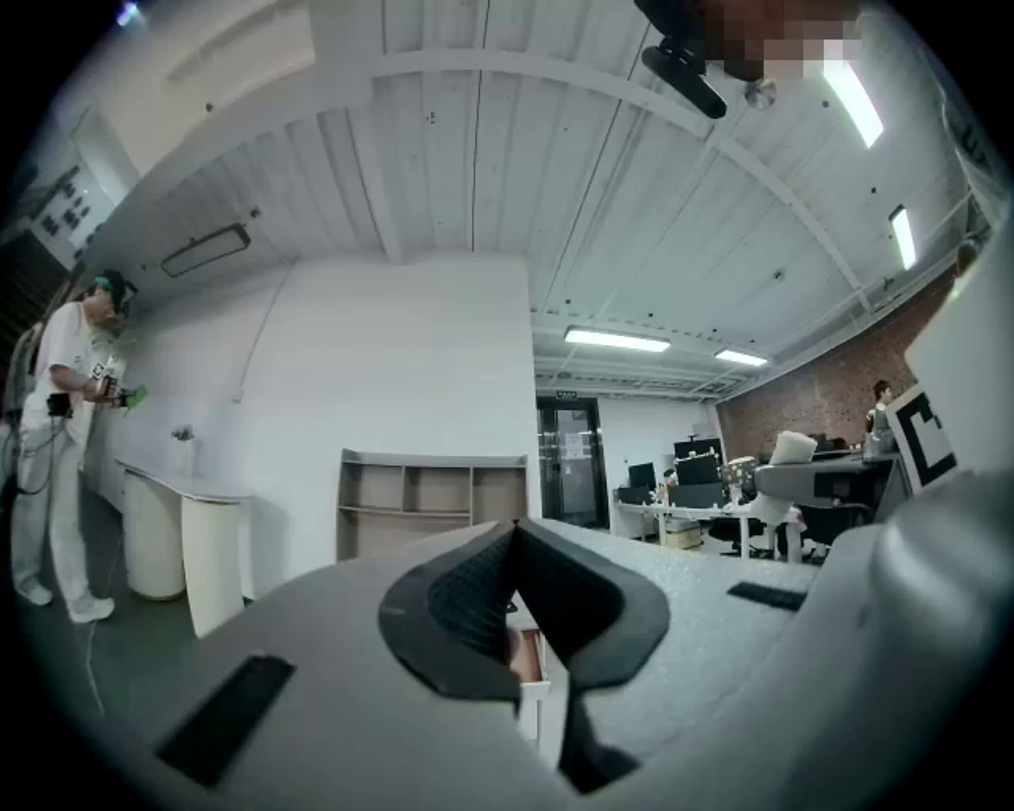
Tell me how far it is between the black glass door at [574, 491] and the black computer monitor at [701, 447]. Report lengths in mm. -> 2672 millimetres
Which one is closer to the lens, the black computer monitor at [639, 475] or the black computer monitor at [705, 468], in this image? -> the black computer monitor at [705, 468]
